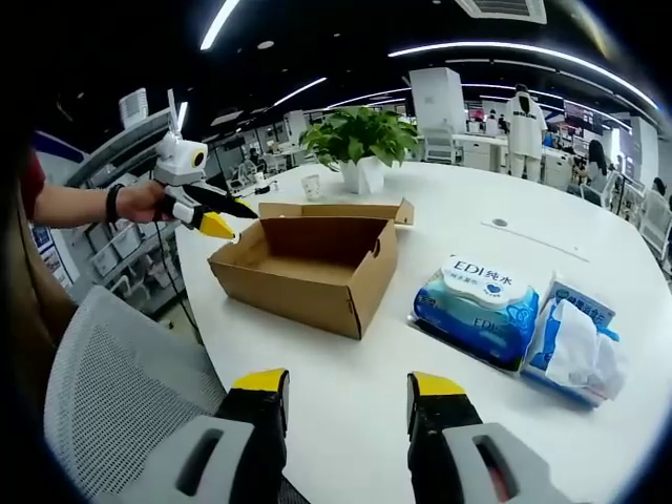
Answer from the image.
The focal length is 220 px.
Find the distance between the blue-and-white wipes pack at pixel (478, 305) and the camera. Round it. Roughly 8 in.
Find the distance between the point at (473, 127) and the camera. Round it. Roughly 153 in.
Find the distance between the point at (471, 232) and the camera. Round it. Roughly 16 in.
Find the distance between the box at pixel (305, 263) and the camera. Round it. Roughly 17 in.
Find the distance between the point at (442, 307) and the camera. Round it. Roughly 9 in.
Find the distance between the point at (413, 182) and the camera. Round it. Roughly 30 in.
